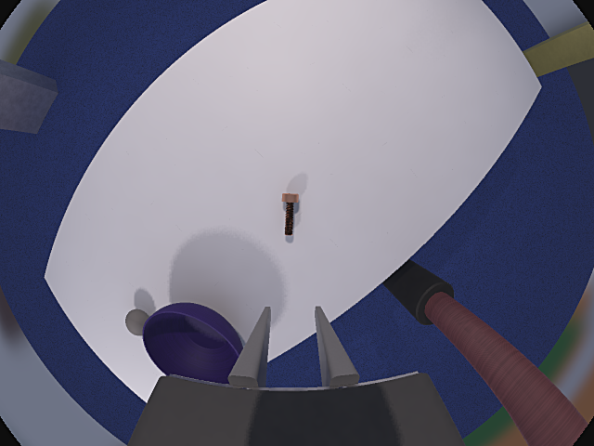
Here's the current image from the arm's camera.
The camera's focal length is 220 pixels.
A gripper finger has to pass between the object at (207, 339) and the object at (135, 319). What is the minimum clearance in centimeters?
Roughly 3.3 centimetres

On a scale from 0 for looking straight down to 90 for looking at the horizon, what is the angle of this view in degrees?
Roughly 8°

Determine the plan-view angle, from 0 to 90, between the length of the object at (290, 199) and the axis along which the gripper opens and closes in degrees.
Roughly 87°

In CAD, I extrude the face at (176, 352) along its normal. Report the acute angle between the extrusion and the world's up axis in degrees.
Roughly 58°

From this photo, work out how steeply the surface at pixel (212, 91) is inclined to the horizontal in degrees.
Roughly 0°

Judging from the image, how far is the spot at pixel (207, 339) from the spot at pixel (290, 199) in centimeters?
Roughly 29.1 centimetres

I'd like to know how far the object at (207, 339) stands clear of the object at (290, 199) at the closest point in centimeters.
Roughly 15.3 centimetres

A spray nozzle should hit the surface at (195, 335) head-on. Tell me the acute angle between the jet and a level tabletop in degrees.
Roughly 89°

